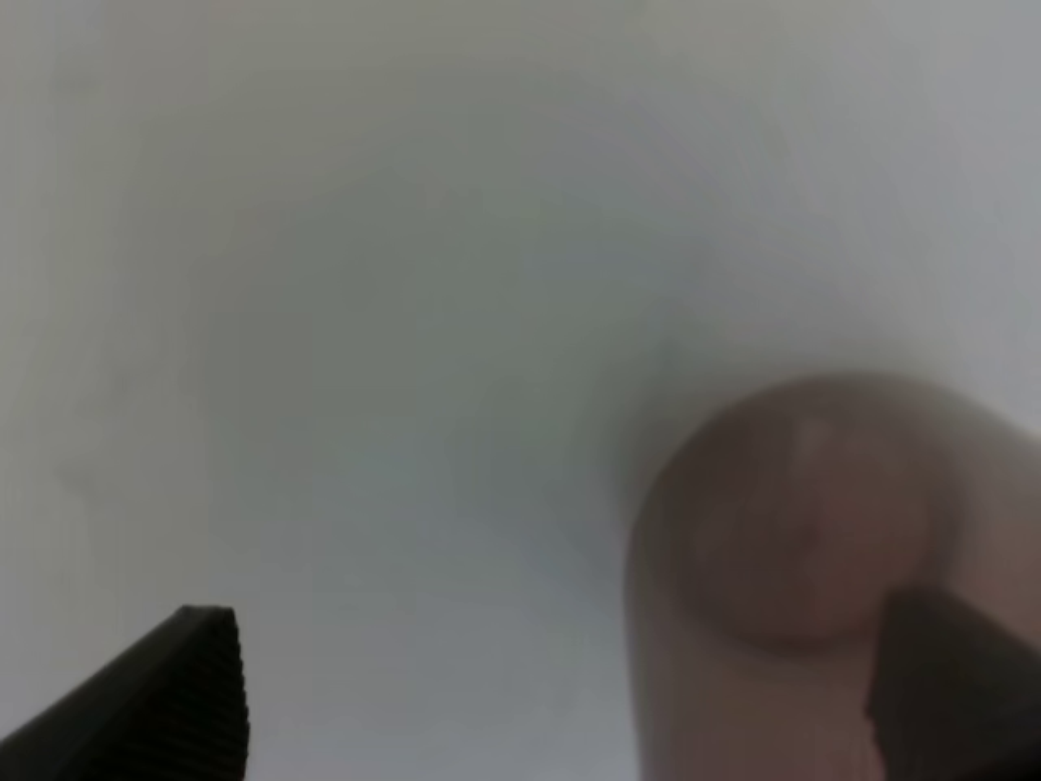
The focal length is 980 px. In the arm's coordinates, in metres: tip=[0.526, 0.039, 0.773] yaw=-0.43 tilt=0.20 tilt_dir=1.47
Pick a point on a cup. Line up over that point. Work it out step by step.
Cup: at (796, 554)
Going straight down, the gripper lands at: (565, 521)
Offset right in the picture ≈ 0.038 m
Offset up in the picture ≈ -0.006 m
Picture right, in the arm's axes = (cos(yaw), sin(yaw)) = (cos(-0.43), sin(-0.43)) = (0.909, -0.417)
Picture up, in the arm's axes = (-sin(yaw), cos(yaw)) = (0.417, 0.909)
Move = offset right · picture right + offset up · picture up = 0.038 · (0.909, -0.417) + (-0.006) · (0.417, 0.909) = (0.032, -0.021) m
Target = tip + move = (0.526, 0.039) + (0.032, -0.021) = (0.558, 0.018) m
Length of the move = √(0.032² + (-0.021)²) = 0.038 m
Lined up to begin with (within 0.02 m)? 0.038 ≥ 0.02, so no
